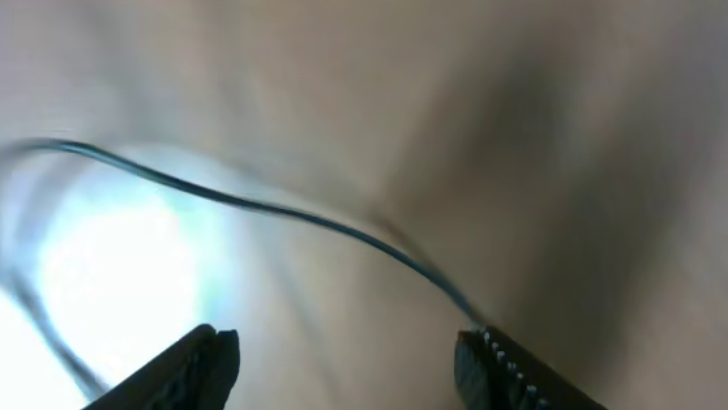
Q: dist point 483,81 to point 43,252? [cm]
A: Approx. 25.6 cm.
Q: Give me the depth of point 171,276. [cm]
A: Approx. 22.4 cm.
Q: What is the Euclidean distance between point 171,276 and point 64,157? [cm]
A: Approx. 8.2 cm.
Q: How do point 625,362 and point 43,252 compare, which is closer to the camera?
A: Point 43,252.
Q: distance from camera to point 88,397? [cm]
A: Approx. 22.1 cm.
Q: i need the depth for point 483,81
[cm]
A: Approx. 24.5 cm.
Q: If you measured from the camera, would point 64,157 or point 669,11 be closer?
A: Point 64,157.
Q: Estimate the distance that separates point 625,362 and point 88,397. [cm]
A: Approx. 31.7 cm.
